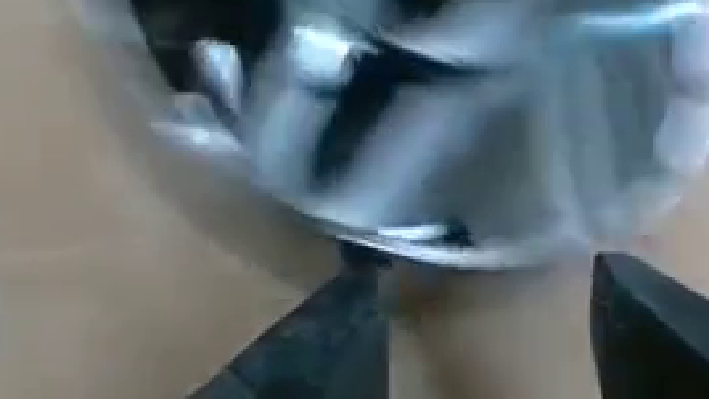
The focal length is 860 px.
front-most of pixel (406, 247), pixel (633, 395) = pixel (633, 395)
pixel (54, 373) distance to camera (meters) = 0.105
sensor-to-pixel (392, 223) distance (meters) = 0.115
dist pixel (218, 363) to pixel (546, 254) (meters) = 0.047
